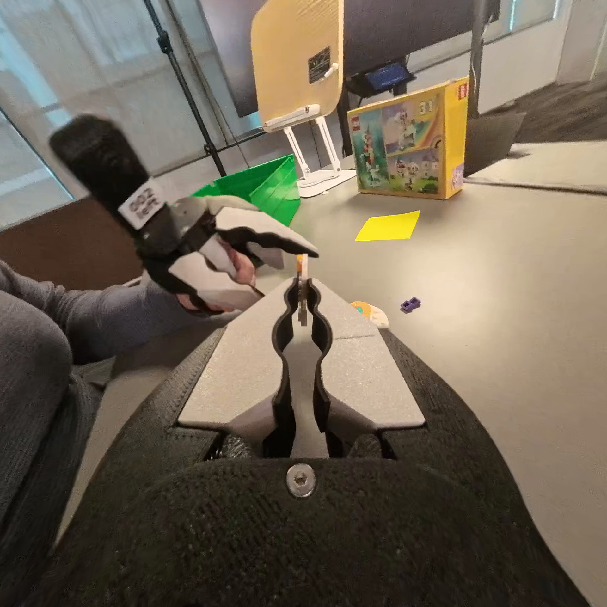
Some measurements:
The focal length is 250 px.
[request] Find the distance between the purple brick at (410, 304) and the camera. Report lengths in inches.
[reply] approximately 9.2 inches
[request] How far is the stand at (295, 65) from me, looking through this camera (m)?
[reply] approximately 0.556 metres
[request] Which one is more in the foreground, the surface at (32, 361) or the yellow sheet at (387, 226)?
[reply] the surface at (32, 361)
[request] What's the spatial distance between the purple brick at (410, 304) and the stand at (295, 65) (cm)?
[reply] approximately 62.3 centimetres
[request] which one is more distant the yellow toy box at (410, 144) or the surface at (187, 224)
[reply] the yellow toy box at (410, 144)
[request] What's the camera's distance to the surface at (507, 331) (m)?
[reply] approximately 0.190 metres
